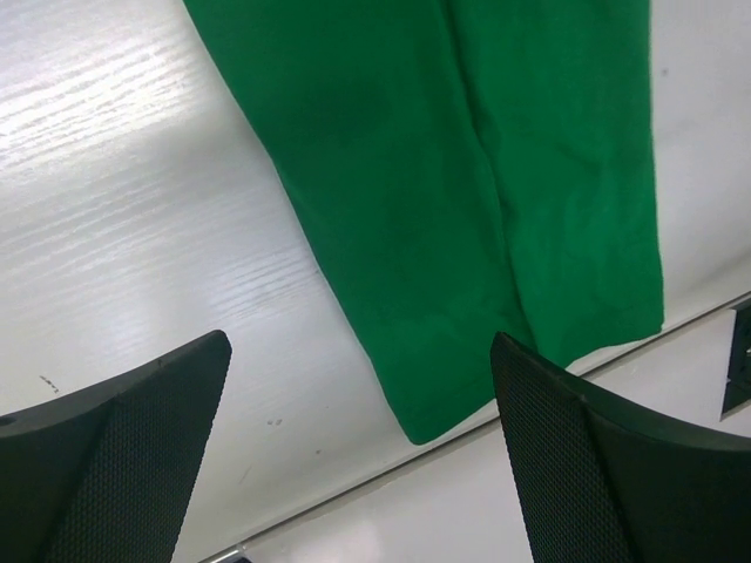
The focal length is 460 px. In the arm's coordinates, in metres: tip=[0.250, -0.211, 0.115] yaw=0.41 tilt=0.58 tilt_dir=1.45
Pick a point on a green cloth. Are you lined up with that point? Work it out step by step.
Green cloth: pixel (458, 146)
Where the gripper would land: (303, 246)
Error right in the image ≈ 0.082 m
Error up in the image ≈ 0.049 m
Image right, in the arm's axes = (cos(yaw), sin(yaw)) = (cos(0.41), sin(0.41)) = (0.917, 0.399)
Image up, in the arm's axes = (-sin(yaw), cos(yaw)) = (-0.399, 0.917)
Move = error right * image right + error up * image up = 0.082 * (0.917, 0.399) + 0.049 * (-0.399, 0.917) = (0.056, 0.078) m
Target = tip + move = (0.250, -0.211) + (0.056, 0.078) = (0.306, -0.133) m
Distance to move = sqrt(0.056^2 + 0.078^2) = 0.096 m
Lined up (within 0.02 m)? 0.096 >= 0.02, so no
